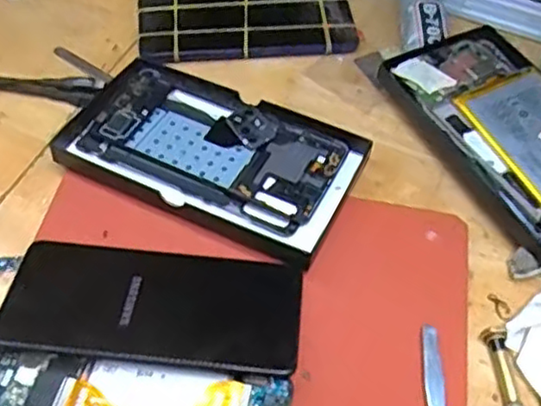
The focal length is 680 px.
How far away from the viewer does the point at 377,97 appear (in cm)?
48.2

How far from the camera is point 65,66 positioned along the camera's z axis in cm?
49.1

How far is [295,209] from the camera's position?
0.41 meters

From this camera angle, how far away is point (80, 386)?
0.34 metres

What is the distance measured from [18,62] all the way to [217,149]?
167 millimetres

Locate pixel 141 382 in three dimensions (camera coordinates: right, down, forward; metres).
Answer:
(-0.064, 0.089, 0.337)

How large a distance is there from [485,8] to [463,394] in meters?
0.30

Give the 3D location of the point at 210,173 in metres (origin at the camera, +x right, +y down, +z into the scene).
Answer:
(-0.038, -0.019, 0.423)

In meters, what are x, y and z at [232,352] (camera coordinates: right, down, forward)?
(-0.019, 0.075, 0.343)

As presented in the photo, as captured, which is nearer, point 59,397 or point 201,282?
point 59,397

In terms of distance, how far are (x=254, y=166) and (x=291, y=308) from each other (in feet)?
0.34

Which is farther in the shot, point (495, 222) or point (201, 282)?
point (495, 222)

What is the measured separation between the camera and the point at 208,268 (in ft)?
1.23

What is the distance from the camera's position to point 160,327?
351mm

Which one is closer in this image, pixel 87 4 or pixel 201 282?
pixel 201 282

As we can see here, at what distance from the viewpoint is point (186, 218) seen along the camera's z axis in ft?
1.30

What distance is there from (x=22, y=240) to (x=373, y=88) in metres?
0.26

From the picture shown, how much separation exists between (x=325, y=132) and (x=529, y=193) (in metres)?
0.13

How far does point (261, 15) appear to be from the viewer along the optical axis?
20.23 inches

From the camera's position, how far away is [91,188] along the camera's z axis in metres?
0.41

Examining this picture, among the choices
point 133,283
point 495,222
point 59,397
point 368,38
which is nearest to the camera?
point 59,397

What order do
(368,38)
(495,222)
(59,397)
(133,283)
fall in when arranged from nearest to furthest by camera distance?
(59,397), (133,283), (495,222), (368,38)

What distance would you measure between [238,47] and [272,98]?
0.05 metres
